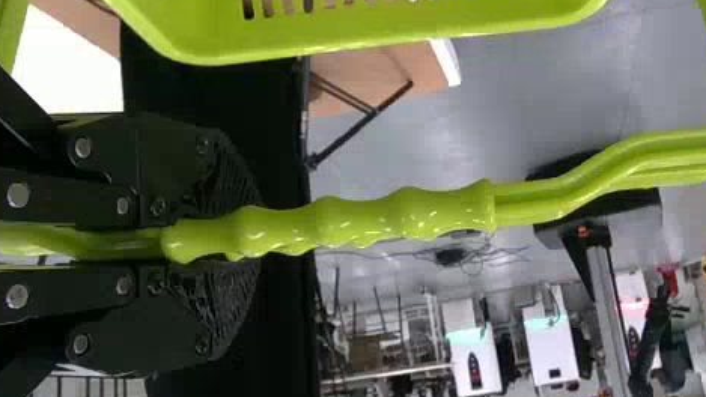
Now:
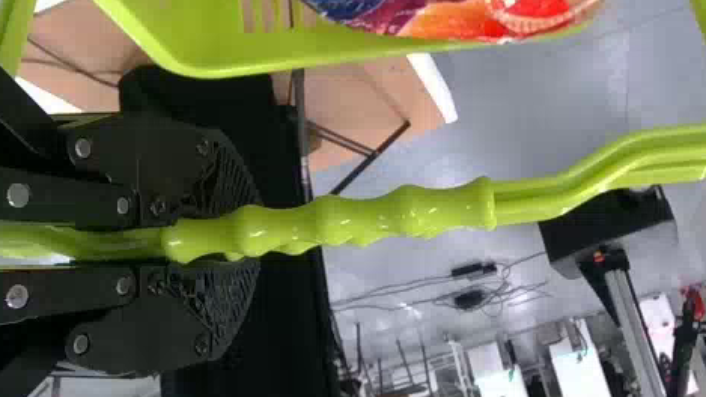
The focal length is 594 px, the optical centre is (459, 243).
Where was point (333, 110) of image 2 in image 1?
[337, 62]
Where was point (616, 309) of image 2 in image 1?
[593, 283]
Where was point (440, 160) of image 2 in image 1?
[440, 119]
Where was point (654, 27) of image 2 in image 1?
[667, 14]
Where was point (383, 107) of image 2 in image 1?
[387, 63]
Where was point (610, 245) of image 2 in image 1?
[595, 222]
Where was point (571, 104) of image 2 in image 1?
[575, 80]
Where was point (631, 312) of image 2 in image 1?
[607, 288]
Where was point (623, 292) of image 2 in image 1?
[602, 268]
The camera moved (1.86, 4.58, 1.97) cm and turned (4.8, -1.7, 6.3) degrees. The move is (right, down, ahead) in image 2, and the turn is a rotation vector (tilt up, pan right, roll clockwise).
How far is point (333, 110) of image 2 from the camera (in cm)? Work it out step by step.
Match in image 1: (337, 62)
Lens distortion: small
Corrected for the turn = (337, 62) rotated by (-4.8, 1.7, -6.3) degrees = (342, 129)
Disparity in y = 129 − 110 = 19 px
Pixels from centre = 129 − 243 = -114 px
Depth = (focal length × move down − pixels from centre × move ahead) ÷ disparity = (594 × 4.58 − (-114) × 1.97) ÷ 19 = (2720.52 − (-224.58)) ÷ 19 = 2945.1 ÷ 19 = 155.0 cm
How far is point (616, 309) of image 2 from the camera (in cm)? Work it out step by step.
Match in image 1: (593, 283)
Lens distortion: small
Corrected for the turn = (593, 283) rotated by (-4.8, 1.7, -6.3) degrees = (619, 318)
Disparity in y = 318 − 309 = 9 px, too small to triangulate
Depth by eye ≈ 268.4 cm
